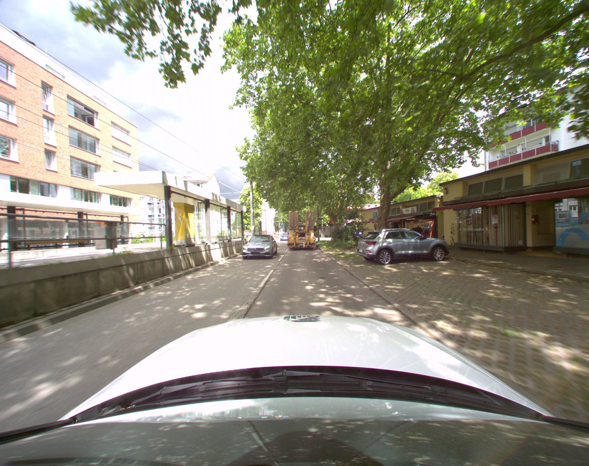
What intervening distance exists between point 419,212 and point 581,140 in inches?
620

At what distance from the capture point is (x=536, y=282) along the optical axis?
225 inches

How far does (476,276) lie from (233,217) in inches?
555

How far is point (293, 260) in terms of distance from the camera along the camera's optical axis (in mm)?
12659

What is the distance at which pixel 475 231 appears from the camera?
12.0 meters

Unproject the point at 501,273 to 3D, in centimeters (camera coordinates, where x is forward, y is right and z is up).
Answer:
(694, 638, -131)

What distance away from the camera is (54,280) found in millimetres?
4180

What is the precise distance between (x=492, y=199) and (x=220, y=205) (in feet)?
47.0

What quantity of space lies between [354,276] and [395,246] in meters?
3.15

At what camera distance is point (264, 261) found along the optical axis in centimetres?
1270

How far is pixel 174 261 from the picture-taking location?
8.16 m

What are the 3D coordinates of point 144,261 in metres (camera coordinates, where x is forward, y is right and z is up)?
(6.61, -4.62, -0.87)

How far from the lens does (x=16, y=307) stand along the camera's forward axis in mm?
3617

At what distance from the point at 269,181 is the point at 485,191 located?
38.5ft

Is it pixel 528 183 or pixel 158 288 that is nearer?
pixel 158 288

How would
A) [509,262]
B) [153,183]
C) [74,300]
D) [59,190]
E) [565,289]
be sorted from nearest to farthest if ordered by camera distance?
[74,300] < [565,289] < [153,183] < [509,262] < [59,190]

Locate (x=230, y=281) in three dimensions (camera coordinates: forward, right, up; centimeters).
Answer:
(726, -225, -161)

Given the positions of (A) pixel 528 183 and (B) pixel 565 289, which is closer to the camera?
(B) pixel 565 289

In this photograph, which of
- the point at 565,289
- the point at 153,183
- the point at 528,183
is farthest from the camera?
the point at 528,183

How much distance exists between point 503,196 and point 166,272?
14256 millimetres

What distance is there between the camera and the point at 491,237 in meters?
10.9

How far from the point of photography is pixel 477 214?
38.4 feet

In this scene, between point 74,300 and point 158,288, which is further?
point 158,288
